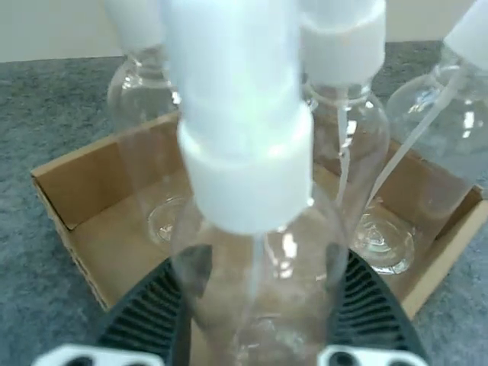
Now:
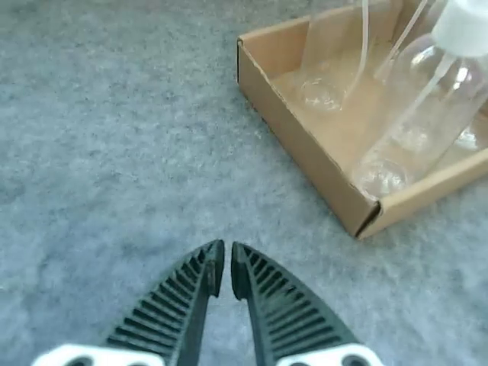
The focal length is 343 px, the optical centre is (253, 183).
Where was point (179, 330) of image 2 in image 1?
on the gripper
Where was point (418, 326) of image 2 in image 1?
out of view
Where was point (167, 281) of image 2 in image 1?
on the gripper
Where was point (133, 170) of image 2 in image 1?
out of view
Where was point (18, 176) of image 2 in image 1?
out of view
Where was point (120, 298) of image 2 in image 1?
out of view
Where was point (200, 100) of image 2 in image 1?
[1, 263]
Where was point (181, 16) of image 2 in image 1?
out of view
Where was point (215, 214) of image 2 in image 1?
out of view
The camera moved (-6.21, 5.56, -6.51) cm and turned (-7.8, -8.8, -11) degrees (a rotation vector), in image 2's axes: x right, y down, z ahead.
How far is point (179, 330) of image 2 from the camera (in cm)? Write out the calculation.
Same point in image 1: it moves with the camera, so can't triangulate
Depth ~ 8.5 cm
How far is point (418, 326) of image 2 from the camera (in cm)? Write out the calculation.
Same point in image 1: out of view, so can't triangulate
Depth ~ 17.6 cm
